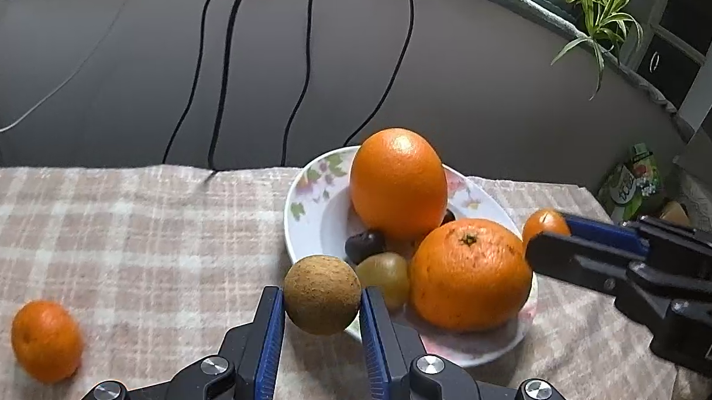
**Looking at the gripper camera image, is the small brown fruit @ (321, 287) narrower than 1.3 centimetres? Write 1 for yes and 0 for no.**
0

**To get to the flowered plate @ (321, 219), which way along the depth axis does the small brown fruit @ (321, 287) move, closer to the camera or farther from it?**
farther

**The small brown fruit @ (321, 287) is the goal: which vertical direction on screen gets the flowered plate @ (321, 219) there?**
down

